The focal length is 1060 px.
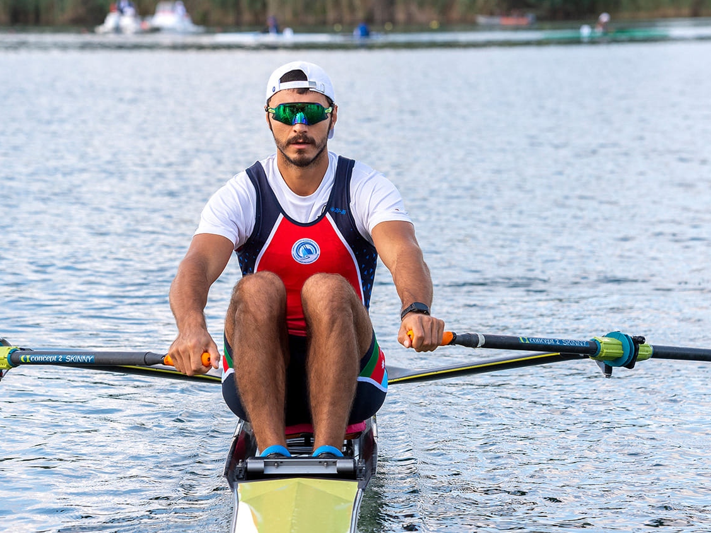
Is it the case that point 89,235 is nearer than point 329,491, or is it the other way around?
point 329,491

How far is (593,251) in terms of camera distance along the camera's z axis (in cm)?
1242

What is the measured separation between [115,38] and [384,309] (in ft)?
211

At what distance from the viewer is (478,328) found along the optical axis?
367 inches

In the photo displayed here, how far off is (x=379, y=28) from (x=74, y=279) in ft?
228

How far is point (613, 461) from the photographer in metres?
6.39

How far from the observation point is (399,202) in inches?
231

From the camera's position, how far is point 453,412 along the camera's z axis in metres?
7.30

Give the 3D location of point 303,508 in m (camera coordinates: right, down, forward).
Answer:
(-0.23, 1.07, 4.71)

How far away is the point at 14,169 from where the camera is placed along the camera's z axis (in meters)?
19.2

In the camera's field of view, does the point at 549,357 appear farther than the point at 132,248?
No

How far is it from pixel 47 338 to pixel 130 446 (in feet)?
8.34

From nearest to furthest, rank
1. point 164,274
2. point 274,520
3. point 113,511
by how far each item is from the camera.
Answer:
point 274,520
point 113,511
point 164,274

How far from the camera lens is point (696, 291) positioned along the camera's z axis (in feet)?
34.5

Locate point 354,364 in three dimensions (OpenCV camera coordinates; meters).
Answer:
(0.00, 0.47, 5.14)

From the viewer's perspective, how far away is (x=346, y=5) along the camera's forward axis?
78.3 m

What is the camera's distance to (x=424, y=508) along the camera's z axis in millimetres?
5596

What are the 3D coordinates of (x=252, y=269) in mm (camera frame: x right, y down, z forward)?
(-583, 14, 5971)

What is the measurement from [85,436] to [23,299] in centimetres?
368

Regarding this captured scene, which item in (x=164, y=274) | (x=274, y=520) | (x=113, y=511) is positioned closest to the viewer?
(x=274, y=520)

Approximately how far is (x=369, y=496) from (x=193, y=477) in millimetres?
1039

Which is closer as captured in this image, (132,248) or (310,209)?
(310,209)

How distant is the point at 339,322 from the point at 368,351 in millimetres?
433
